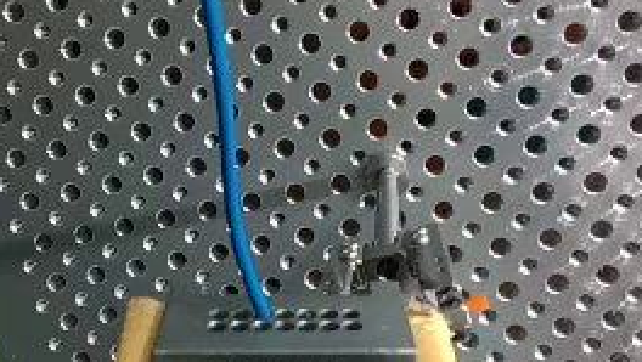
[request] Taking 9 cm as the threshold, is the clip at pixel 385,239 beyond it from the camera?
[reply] Yes.
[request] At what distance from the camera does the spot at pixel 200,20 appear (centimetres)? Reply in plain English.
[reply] The depth is 30.9 cm.
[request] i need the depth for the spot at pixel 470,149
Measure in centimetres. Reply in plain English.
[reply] The depth is 30.6 cm.
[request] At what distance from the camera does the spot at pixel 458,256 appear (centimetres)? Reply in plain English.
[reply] Looks like 32.2 cm.
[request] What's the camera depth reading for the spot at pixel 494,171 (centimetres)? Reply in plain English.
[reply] It's about 30.7 cm away.
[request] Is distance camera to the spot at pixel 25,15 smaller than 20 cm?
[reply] No.
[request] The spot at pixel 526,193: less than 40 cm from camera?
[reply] Yes.
